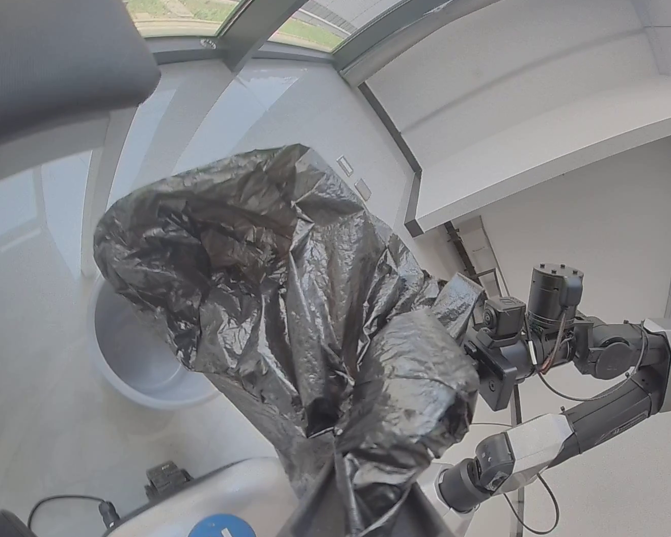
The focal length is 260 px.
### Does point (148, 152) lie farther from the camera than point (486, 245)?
nope

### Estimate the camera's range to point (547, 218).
2.18 m

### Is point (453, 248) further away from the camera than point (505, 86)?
yep

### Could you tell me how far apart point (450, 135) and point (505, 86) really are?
0.71 m

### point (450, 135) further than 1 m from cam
yep

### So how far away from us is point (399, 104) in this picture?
2.35 m

